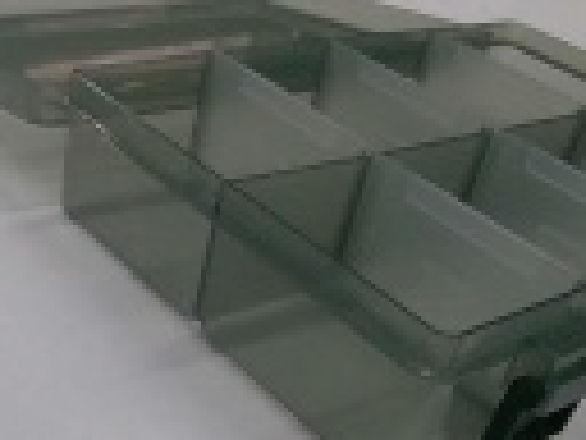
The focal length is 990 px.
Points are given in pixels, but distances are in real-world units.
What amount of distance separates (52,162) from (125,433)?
4.74 inches

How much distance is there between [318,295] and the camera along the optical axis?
0.655 feet

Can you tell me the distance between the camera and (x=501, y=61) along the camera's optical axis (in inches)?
14.50

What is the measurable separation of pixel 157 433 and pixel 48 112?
0.356 feet

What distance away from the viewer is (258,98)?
0.28m

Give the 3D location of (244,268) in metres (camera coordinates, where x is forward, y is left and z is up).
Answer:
(0.220, 0.011, -0.011)

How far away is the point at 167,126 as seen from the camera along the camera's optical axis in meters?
0.29

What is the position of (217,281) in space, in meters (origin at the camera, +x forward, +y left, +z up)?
(0.229, 0.018, -0.014)

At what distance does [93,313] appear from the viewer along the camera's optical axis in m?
0.24

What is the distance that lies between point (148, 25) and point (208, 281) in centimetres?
20.9

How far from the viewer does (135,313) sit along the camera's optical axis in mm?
241

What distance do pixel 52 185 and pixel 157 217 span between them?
0.195ft

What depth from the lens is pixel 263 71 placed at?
30.7cm

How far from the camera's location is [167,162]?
0.23 meters

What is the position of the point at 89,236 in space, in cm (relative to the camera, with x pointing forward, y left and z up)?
(26.8, 5.6, -0.4)

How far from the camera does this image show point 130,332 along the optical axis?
23.4cm
